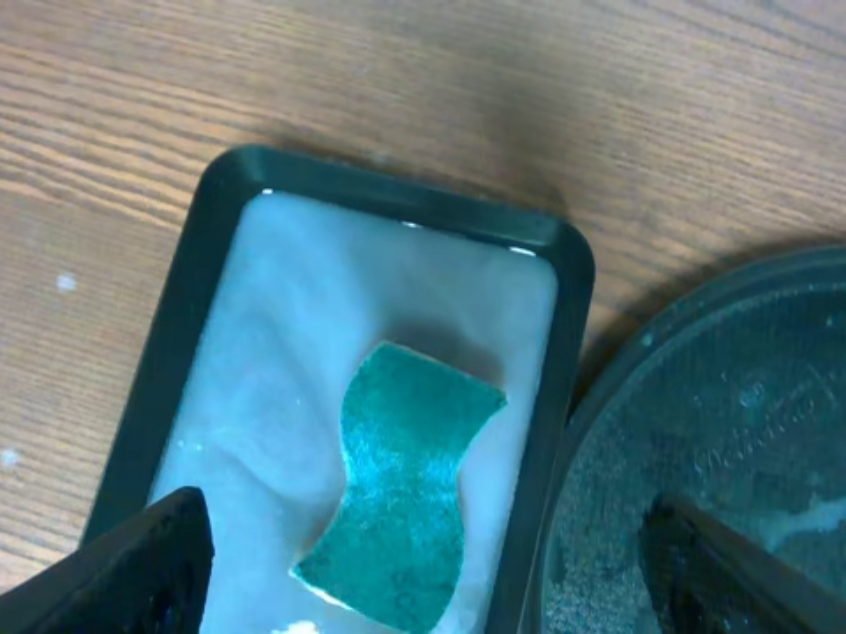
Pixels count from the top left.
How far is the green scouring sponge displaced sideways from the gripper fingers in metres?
0.019 m left, more or less.

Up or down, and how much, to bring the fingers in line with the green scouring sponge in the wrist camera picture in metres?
Nudge it 0.131 m down.

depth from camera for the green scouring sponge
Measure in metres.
Its depth is about 0.246 m.

